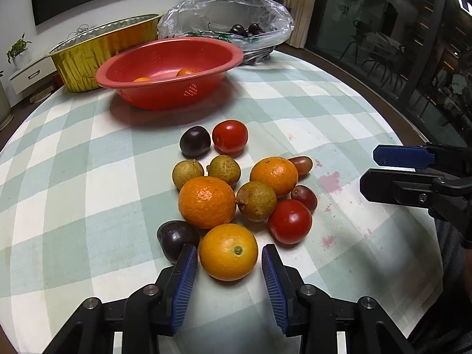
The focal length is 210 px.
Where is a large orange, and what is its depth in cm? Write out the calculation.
Position in the image: (206, 203)
Endpoints: (178, 202), (235, 202)
Span in pixels = 235 − 178 = 57 px
Physical span ≈ 3.7 cm
Depth = focal length × physical span / span in pixels = 210 × 3.7 / 57 = 13.6 cm
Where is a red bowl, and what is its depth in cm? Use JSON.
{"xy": [157, 60], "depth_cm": 27.5}
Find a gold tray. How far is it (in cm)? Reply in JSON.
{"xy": [77, 57], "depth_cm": 20.2}
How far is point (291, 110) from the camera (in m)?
0.251
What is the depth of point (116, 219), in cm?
14.9
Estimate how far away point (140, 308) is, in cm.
6.5
